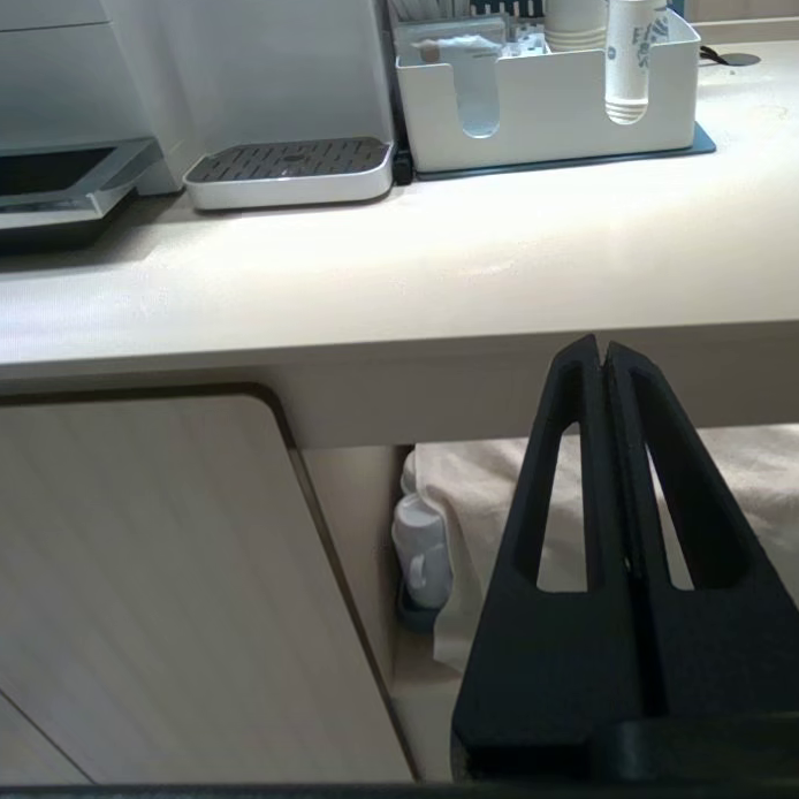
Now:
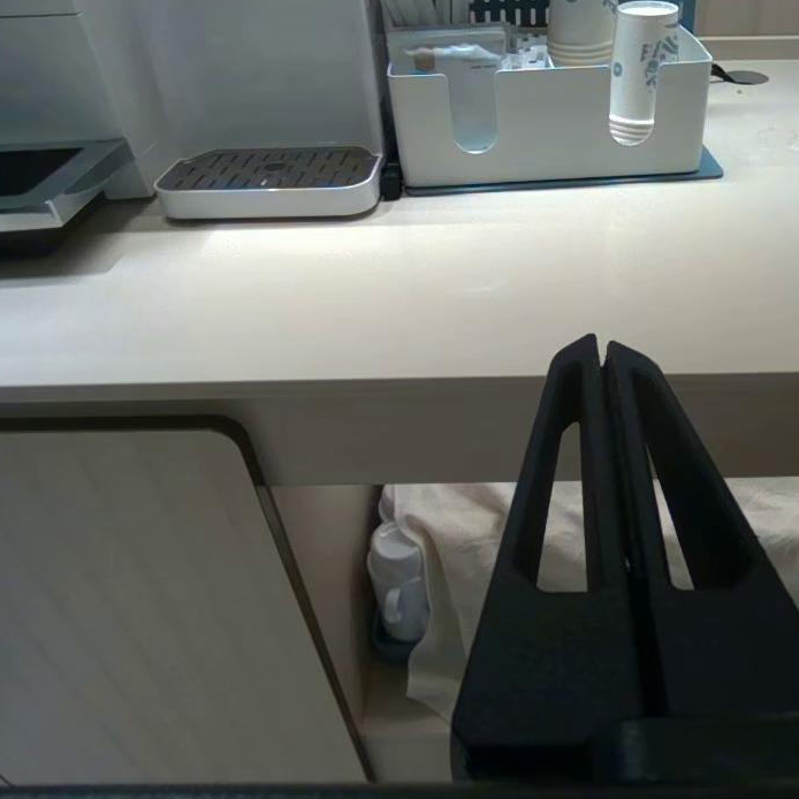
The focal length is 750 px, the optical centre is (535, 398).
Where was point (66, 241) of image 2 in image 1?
[105, 233]
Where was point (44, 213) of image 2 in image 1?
[85, 206]
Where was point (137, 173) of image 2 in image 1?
[166, 169]
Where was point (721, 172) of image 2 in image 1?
[714, 146]
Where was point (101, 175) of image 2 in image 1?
[134, 172]
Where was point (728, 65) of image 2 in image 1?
[721, 48]
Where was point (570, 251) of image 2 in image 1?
[572, 223]
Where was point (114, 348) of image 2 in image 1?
[156, 324]
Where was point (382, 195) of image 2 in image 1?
[395, 180]
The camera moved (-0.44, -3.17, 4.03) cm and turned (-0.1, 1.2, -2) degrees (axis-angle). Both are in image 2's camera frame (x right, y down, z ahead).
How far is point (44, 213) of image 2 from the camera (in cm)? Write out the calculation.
Same point in image 1: (85, 206)
Lens distortion: small
With the camera's turn undone = (85, 206) rotated by (0.1, -1.2, 2) degrees = (70, 186)
Parallax in y = 186 − 213 = -27 px
Pixels from centre = 186 − 398 = -212 px
Depth = (focal length × move down − pixels from centre × move ahead) / parallax = (750 × (-3.17) − (-212) × 4.03) / (-27) = (-2377.5 − (-854.36)) / (-27) = -1523.14 / (-27) = 56.4 cm
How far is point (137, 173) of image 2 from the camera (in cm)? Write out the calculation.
Same point in image 1: (166, 169)
Lens distortion: small
With the camera's turn undone = (166, 169) rotated by (0.1, -1.2, 2) degrees = (154, 152)
Parallax in y = 152 − 173 = -21 px
Pixels from centre = 152 − 398 = -246 px
Depth = (focal length × move down − pixels from centre × move ahead) / parallax = (750 × (-3.17) − (-246) × 4.03) / (-21) = (-2377.5 − (-991.38)) / (-21) = -1386.12 / (-21) = 66.0 cm
